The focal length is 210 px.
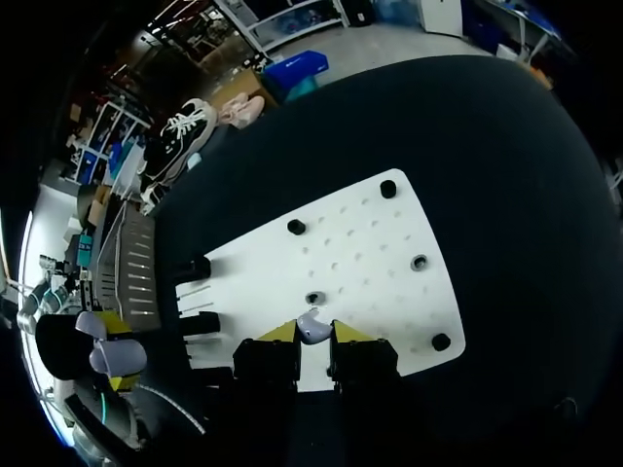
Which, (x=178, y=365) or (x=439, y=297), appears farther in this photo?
(x=178, y=365)

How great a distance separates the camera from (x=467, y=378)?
104 mm

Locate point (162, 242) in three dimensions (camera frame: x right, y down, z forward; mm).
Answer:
(-269, -3, 286)

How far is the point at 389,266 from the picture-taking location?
14.2 centimetres

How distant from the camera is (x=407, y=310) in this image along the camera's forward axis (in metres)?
0.131

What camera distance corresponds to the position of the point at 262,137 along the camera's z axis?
0.767 feet

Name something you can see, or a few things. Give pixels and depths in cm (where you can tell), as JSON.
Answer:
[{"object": "small pale lavender earbud", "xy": [312, 324]}, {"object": "small dark socket", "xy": [314, 298], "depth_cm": 15.0}]

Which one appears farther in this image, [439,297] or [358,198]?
[358,198]

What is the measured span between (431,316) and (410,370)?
0.043 metres

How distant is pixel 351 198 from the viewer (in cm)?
16.3

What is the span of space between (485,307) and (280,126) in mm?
285

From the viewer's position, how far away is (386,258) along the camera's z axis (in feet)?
0.472

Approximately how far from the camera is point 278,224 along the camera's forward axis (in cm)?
18.4

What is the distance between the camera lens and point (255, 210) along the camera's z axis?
0.208m

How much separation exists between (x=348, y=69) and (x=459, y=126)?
149.3 centimetres

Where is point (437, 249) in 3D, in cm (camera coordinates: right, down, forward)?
(8.9, 0.4, 13.1)

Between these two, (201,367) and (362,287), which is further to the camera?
(201,367)

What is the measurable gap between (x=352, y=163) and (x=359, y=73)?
16.3 centimetres
